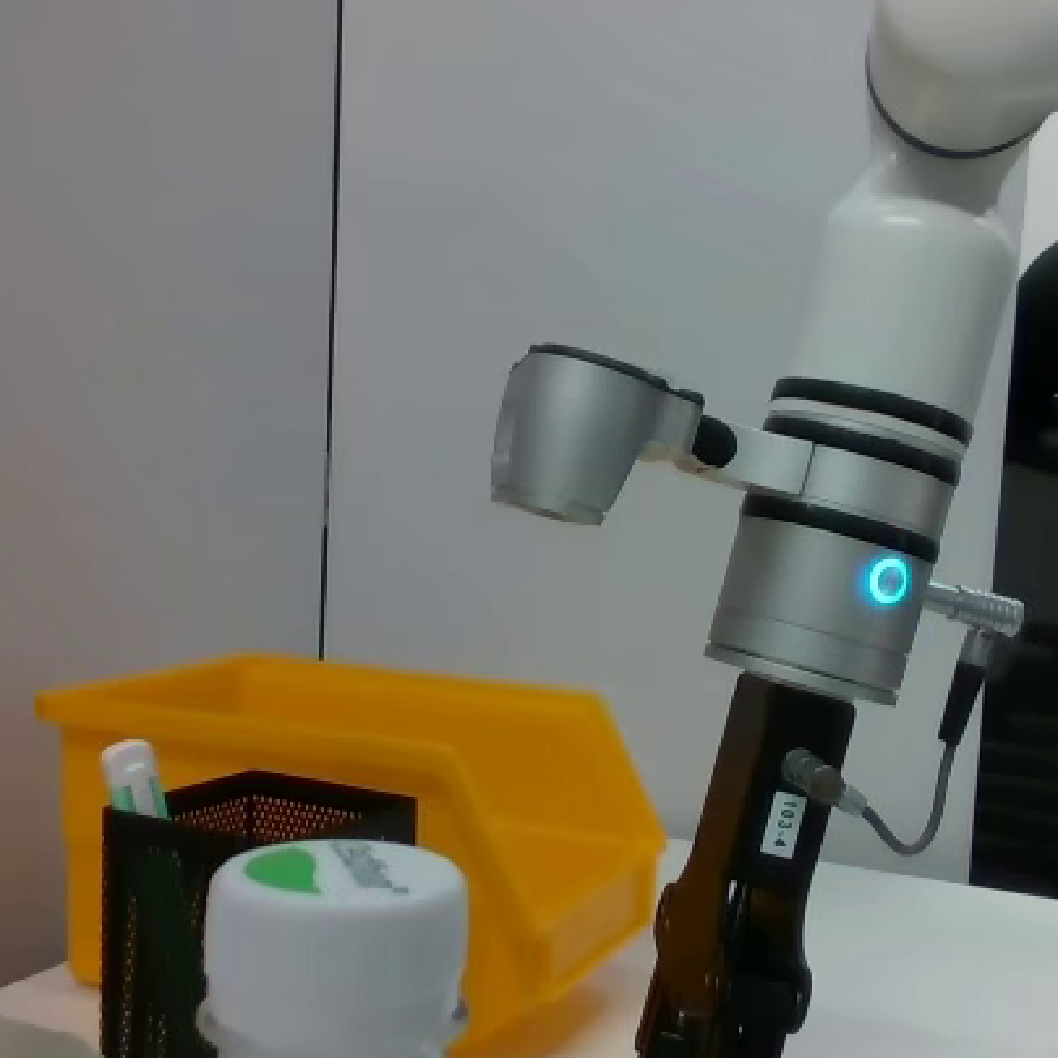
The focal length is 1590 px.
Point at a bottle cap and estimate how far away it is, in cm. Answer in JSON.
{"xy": [338, 939], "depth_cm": 18.6}
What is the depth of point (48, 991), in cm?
63.6
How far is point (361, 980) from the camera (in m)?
0.187
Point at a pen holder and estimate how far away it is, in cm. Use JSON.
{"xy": [158, 860], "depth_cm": 47.9}
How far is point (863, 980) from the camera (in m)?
0.688
